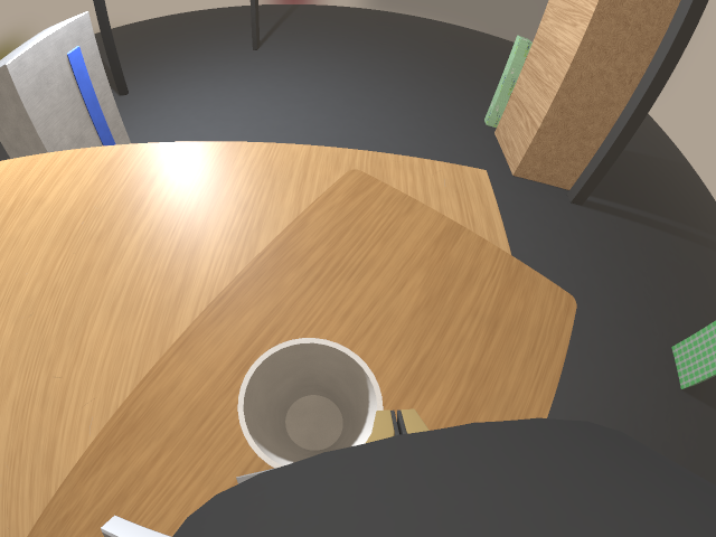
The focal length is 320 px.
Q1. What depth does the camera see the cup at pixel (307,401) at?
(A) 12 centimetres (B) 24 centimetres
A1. B

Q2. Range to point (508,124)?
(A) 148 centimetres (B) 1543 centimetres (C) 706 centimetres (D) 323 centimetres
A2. A

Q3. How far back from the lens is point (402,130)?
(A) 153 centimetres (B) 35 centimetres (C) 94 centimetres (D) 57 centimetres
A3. A

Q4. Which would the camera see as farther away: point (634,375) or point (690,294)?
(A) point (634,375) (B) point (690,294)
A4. B

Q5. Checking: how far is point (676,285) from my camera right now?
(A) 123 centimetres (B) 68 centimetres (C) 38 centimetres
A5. A

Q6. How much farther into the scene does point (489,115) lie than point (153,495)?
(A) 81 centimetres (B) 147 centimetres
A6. B

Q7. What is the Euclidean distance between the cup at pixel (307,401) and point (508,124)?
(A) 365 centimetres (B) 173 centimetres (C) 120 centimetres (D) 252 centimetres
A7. B

